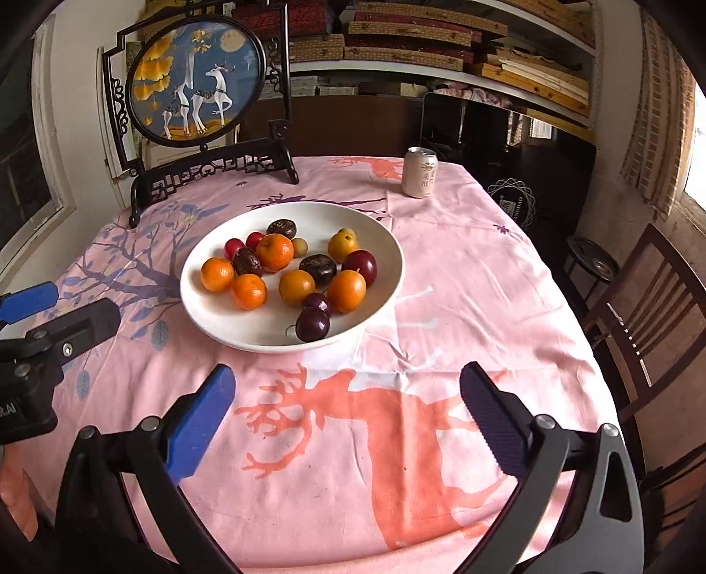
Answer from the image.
Question: Pixel (146, 257) — depth? Roughly is fine.
Answer: Along the camera's viewing axis, pixel (146, 257) is 352mm out.

Question: which of pixel (480, 261) and pixel (272, 429) does the camera see from farther away
Answer: Seen from the camera, of pixel (480, 261) and pixel (272, 429) the further one is pixel (480, 261).

Question: Straight-line distance, pixel (146, 257) to pixel (508, 277)? Roughly is fine.
Answer: Pixel (146, 257) and pixel (508, 277) are 545mm apart.

Question: Is pixel (172, 272) nearer to the camera than pixel (360, 387), or the other way round?
Answer: Comparing pixel (360, 387) with pixel (172, 272), the nearer to the camera is pixel (360, 387).

Question: Can you tell how far pixel (530, 291) is from the camera? Roughly is fine.
Answer: Pixel (530, 291) appears at a camera distance of 290mm.

Question: Where along the depth axis is pixel (508, 277), counting from the camera? Roughly is fine.
Answer: The camera sees pixel (508, 277) at a depth of 314mm.

Question: Measure pixel (530, 291) to pixel (272, 429), straight line. Roughly is fine.
Answer: Taking depth into account, pixel (530, 291) and pixel (272, 429) are 327mm apart.

